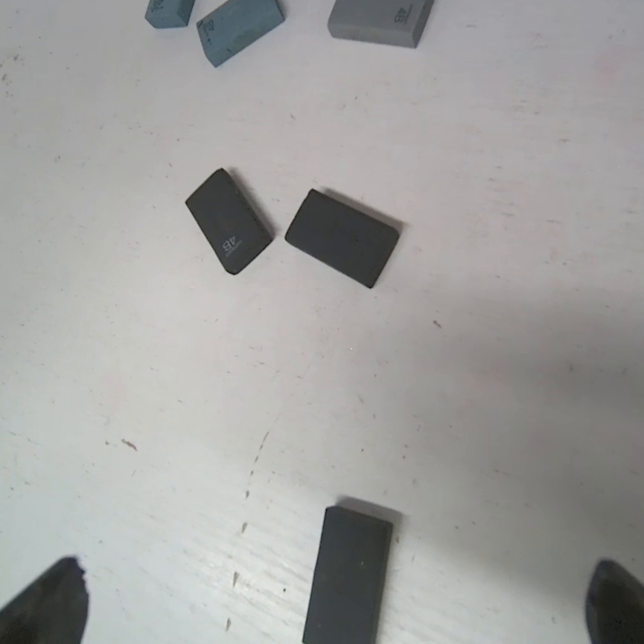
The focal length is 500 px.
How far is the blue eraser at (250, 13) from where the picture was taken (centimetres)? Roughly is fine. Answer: 26 centimetres
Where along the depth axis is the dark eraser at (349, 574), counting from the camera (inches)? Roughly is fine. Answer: 7 inches
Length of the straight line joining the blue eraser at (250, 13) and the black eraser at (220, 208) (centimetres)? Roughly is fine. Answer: 10 centimetres
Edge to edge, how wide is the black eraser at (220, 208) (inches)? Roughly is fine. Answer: 1 inch
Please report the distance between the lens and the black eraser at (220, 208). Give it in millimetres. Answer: 237 millimetres
